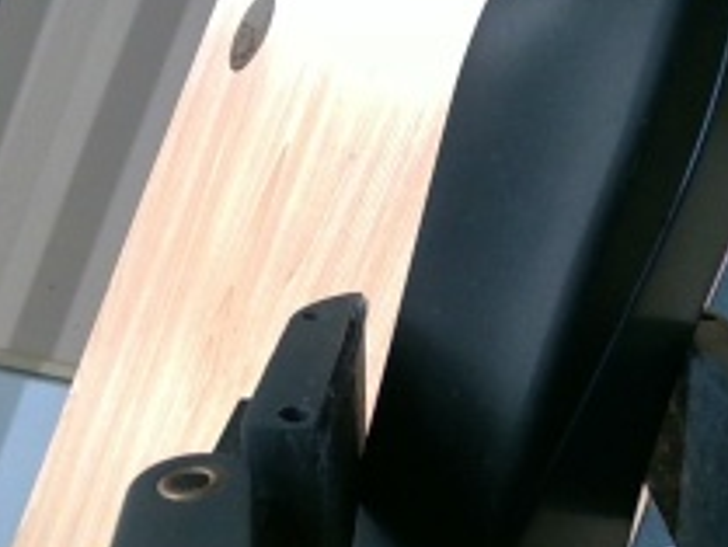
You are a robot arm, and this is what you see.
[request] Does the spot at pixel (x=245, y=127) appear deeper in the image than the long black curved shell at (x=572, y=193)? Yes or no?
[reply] yes
